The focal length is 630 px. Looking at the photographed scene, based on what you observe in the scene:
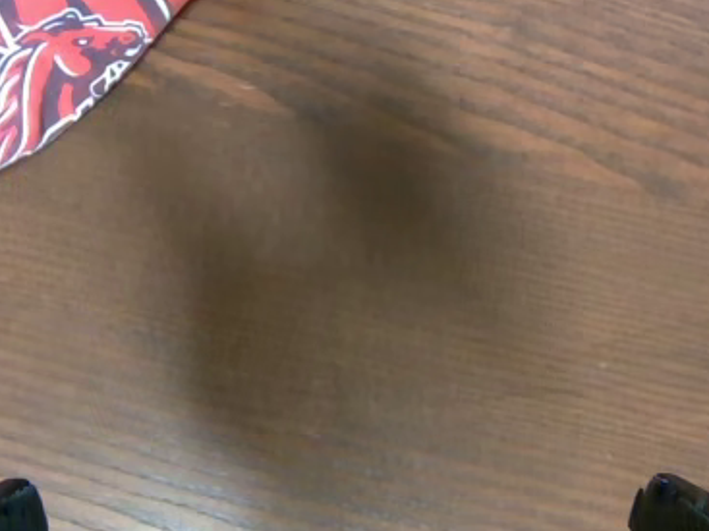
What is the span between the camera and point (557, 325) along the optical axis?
0.879 ft

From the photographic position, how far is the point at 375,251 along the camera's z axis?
0.267 meters

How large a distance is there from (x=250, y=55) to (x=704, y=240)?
0.222 metres

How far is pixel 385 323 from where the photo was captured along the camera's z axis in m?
0.259

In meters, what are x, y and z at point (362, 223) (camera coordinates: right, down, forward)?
(0.003, -0.018, 0.269)

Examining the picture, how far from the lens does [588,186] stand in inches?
11.32

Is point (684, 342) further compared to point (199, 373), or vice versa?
point (684, 342)

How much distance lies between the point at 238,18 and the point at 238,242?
0.352 feet

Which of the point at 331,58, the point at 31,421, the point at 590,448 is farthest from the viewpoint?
the point at 331,58

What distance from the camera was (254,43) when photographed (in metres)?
0.286

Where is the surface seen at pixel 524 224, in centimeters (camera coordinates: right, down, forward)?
(7.4, -1.8, 27.9)

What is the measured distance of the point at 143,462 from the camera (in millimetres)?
232

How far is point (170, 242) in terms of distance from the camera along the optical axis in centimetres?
25.7

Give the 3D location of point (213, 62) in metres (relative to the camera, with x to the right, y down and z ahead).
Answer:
(-0.063, -0.090, 0.281)

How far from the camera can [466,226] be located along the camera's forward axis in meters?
0.275

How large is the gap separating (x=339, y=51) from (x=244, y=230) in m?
0.096

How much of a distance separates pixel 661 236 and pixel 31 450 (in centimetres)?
27.8

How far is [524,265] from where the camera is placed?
27.3cm

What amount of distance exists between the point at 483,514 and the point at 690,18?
26.2cm

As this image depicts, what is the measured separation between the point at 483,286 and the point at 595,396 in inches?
2.56

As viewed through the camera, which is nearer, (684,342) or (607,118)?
(684,342)

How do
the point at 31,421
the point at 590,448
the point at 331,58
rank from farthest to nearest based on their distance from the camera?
the point at 331,58, the point at 590,448, the point at 31,421
